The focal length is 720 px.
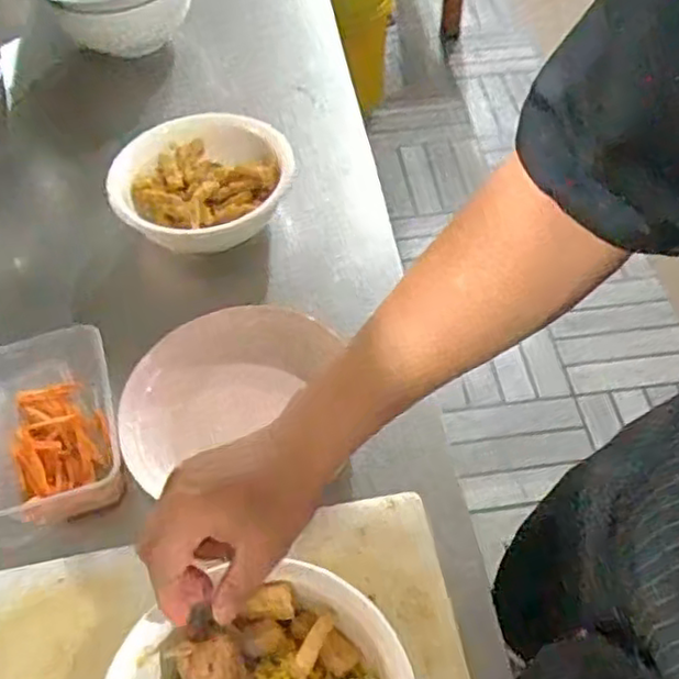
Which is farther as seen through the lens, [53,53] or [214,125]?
[53,53]

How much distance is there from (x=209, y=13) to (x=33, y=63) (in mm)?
304

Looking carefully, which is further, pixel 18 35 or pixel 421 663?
pixel 18 35

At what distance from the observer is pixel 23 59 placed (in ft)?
3.88

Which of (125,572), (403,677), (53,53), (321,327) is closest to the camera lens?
(403,677)

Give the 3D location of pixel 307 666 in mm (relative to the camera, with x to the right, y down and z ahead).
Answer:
(-22, 218, 483)

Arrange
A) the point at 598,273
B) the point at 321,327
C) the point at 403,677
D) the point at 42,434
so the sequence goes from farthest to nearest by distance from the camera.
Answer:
the point at 321,327
the point at 42,434
the point at 403,677
the point at 598,273

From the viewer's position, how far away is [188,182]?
856 mm

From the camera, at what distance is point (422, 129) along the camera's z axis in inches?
87.59

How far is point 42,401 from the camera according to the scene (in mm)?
699

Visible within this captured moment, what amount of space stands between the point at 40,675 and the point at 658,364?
2.065 ft

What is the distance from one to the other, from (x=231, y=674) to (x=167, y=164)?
0.59 m

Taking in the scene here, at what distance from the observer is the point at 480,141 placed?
2.32m

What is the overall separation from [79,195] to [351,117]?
0.39 metres

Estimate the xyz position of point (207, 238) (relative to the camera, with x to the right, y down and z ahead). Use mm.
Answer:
(-141, -107, 770)

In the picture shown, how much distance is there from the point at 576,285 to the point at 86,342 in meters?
0.46

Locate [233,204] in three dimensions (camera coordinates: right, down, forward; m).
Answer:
(-0.119, -0.151, 0.815)

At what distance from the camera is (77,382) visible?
0.71 metres

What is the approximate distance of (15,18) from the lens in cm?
124.1

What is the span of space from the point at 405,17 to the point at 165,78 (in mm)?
1323

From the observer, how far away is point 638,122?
36.0 cm

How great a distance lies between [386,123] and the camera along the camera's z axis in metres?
2.22

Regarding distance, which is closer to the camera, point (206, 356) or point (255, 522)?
point (255, 522)
